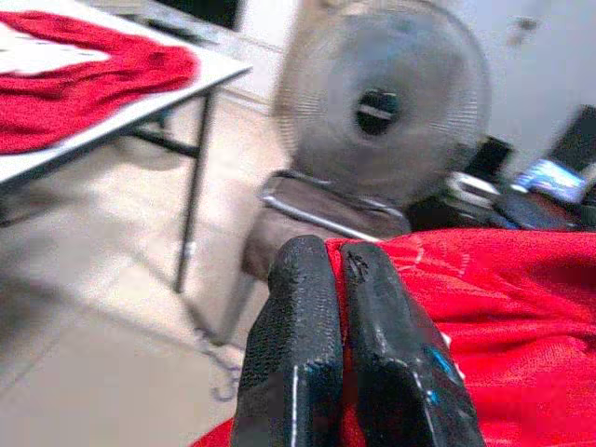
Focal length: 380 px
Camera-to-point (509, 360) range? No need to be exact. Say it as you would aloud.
nine centimetres
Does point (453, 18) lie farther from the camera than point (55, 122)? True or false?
true
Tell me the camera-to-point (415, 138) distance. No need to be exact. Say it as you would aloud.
eighty-eight centimetres
